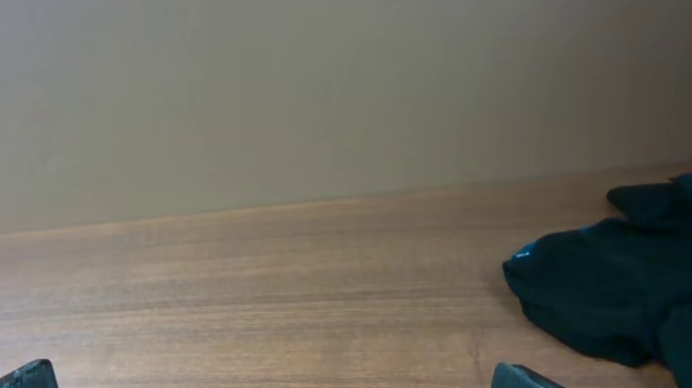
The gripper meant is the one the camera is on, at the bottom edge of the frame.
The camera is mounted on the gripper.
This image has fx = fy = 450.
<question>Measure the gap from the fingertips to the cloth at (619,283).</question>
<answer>Approx. 369 mm</answer>
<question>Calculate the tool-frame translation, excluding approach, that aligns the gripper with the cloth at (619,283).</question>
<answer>Right 263 mm; down 121 mm</answer>
